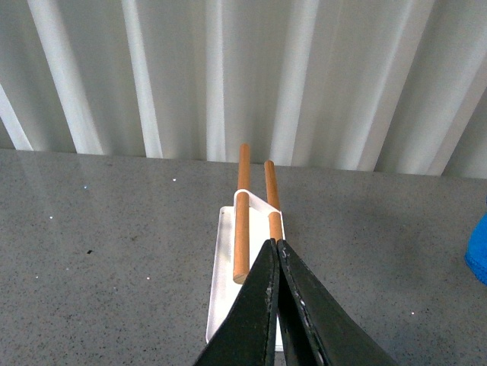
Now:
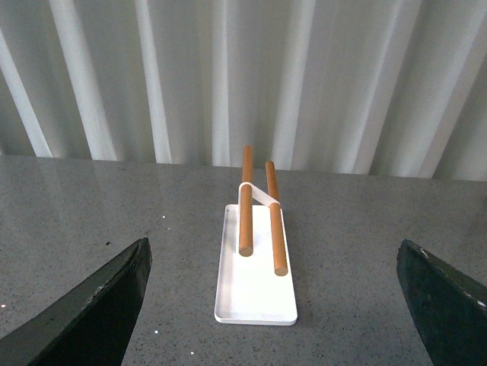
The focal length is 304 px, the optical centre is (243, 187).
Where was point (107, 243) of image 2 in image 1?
[89, 252]
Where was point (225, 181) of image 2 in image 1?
[220, 179]
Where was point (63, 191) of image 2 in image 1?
[43, 190]
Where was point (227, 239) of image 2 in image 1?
[221, 247]
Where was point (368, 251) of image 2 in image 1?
[376, 260]
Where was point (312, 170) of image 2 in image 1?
[313, 166]
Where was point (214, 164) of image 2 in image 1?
[208, 159]
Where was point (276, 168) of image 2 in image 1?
[276, 165]
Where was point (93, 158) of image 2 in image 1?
[78, 151]
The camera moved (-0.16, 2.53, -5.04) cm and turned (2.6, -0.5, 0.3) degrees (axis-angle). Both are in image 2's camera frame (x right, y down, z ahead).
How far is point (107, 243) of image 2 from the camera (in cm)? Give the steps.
In image 1: (89, 252)
Lens distortion: small
Corrected for the turn = (89, 252) rotated by (-2.6, 0.5, -0.3) degrees = (91, 267)
Shift in y = 267 − 243 = 24 px
Pixels from centre = 267 − 187 = 80 px
Depth = (focal length × move down − pixels from centre × move ahead) / shift = (304 × 2.53 − 80 × (-5.04)) / 24 = (769.12 − (-403.2)) / 24 = 1172.32 / 24 = 48.8 cm
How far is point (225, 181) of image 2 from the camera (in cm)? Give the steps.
In image 1: (220, 179)
Lens distortion: small
Corrected for the turn = (220, 179) rotated by (-2.6, 0.5, -0.3) degrees = (223, 193)
Shift in y = 193 − 181 = 12 px
Pixels from centre = 193 − 187 = 6 px
Depth = (focal length × move down − pixels from centre × move ahead) / shift = (304 × 2.53 − 6 × (-5.04)) / 12 = (769.12 − (-30.24)) / 12 = 799.36 / 12 = 66.6 cm
